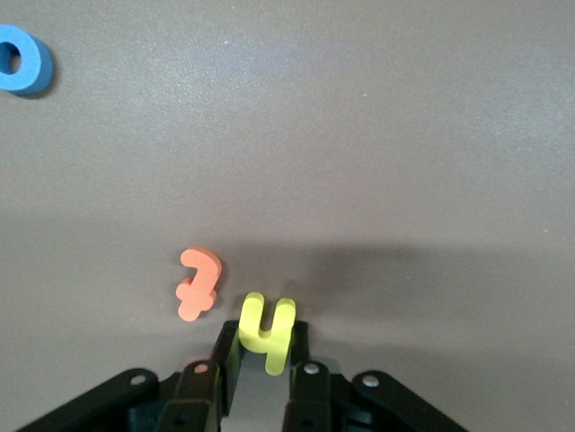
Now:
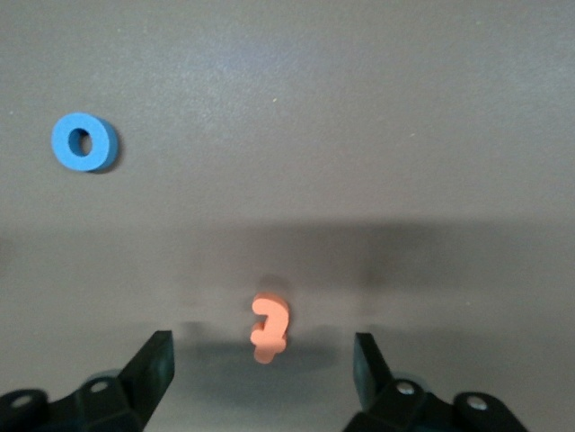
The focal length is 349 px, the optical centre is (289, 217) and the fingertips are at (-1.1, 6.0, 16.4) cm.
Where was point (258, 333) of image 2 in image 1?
[184, 287]
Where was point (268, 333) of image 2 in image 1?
[195, 288]
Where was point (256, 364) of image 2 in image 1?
[179, 320]
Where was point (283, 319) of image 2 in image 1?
[213, 274]
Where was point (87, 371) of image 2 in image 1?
out of view
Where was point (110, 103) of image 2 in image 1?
[48, 23]
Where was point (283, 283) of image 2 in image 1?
[222, 241]
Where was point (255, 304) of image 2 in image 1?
[184, 255]
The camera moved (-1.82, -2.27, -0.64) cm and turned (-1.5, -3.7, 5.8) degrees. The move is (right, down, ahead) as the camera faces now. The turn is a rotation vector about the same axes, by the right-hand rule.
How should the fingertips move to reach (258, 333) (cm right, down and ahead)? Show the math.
In image 1: (184, 287)
Lens distortion: small
Corrected for the turn = (184, 287) rotated by (1.5, 3.7, -5.8) degrees = (216, 285)
Disparity in y = 285 - 333 = -48 px
Pixels from centre = 285 - 217 = 68 px
Depth = (focal length * move down - pixels from centre * move ahead) / disparity = (349 * (-2.27) - 68 * (-0.64)) / (-48) = (-792.23 - (-43.52)) / (-48) = -748.71 / (-48) = 15.6 cm
Right of the camera = (x - centre x) * depth / focal length = (258 - 289) * 15.6 / 349 = -1.4 cm
Down from the camera = (y - centre y) * depth / focal length = (333 - 217) * 15.6 / 349 = 5.2 cm
From the fingertips = (right, down, depth) - fingertips = (-1.4, 5.2, 15.6) - (-1.1, 6.0, 16.4) = (-0.3, -0.8, -0.8) cm
Between the fingers? yes
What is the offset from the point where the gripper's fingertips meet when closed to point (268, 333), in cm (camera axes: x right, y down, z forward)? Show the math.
In image 1: (195, 288)
Lens distortion: small
Corrected for the turn = (195, 288) rotated by (1.5, 3.7, -5.8) degrees = (226, 285)
Disparity in y = 285 - 333 = -48 px
Pixels from centre = 285 - 217 = 68 px
Depth = (focal length * move down - pixels from centre * move ahead) / disparity = (349 * (-2.27) - 68 * (-0.64)) / (-48) = (-792.23 - (-43.52)) / (-48) = -748.71 / (-48) = 15.6 cm
Right of the camera = (x - centre x) * depth / focal length = (268 - 289) * 15.6 / 349 = -0.9 cm
Down from the camera = (y - centre y) * depth / focal length = (333 - 217) * 15.6 / 349 = 5.2 cm
From the fingertips = (right, down, depth) - fingertips = (-0.9, 5.2, 15.6) - (-1.1, 6.0, 16.4) = (0.2, -0.8, -0.8) cm
Between the fingers? yes
